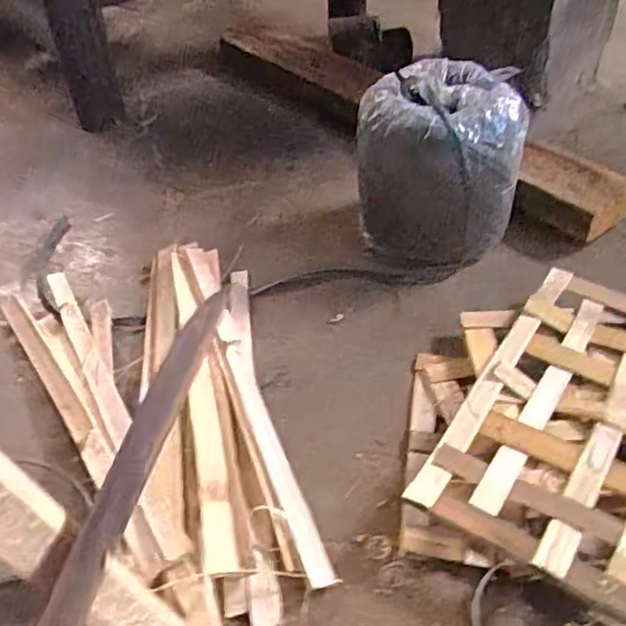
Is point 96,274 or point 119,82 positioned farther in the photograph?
point 119,82

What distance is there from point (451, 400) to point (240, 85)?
2.709 feet

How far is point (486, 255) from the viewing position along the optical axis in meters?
0.781

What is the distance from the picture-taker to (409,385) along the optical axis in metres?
0.634

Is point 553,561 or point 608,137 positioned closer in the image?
point 553,561

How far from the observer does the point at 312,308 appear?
72.7cm

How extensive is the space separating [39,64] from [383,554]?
115.1 centimetres

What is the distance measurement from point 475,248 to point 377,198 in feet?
0.426

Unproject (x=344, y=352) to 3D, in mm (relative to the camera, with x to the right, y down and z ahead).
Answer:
(34, 42, 676)

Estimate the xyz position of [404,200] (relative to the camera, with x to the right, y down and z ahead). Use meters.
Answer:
(0.106, -0.130, 0.732)

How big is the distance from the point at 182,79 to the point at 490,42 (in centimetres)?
58.2

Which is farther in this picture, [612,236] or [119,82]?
[119,82]

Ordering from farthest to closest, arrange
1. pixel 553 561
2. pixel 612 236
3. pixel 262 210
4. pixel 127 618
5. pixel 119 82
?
pixel 119 82 > pixel 262 210 > pixel 612 236 > pixel 553 561 > pixel 127 618

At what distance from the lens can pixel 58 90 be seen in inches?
47.44

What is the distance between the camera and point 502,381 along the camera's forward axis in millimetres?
579

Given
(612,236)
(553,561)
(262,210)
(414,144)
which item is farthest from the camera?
(262,210)

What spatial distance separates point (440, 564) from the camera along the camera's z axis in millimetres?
494

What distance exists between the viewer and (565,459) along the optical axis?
0.517 metres

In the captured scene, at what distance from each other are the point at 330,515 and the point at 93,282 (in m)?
0.427

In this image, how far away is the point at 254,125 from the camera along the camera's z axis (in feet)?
3.806

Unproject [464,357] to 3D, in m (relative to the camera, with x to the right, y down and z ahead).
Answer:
(0.152, 0.045, 0.640)

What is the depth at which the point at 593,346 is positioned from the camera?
2.021 feet

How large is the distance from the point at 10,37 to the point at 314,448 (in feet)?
3.777
